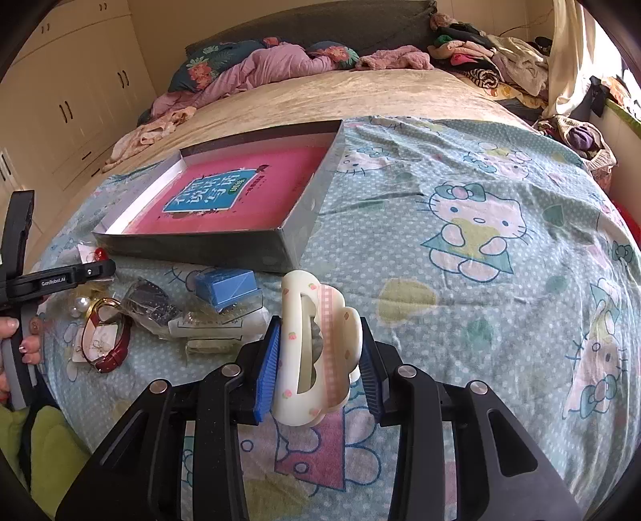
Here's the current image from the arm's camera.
Input: closer to camera: pixel (239, 137) or pixel (403, 301)?
Output: pixel (403, 301)
Input: How far does the camera sit from pixel (321, 51)?
Output: 40.9 inches
Input: Seen from the camera, which is farther off, pixel (440, 286) or pixel (197, 186)?
Output: pixel (197, 186)
Input: What depth would a depth sensor at the camera report for pixel (121, 376)?
Output: 5.3 inches
Input: please estimate depth for pixel (444, 83)
Output: 25.1 inches
Input: Distance, pixel (444, 83) to pixel (197, 186)?
Output: 35.7 inches
Input: Measure the straight-line distance from pixel (321, 51) to pixel (403, 301).
Output: 61.0 inches
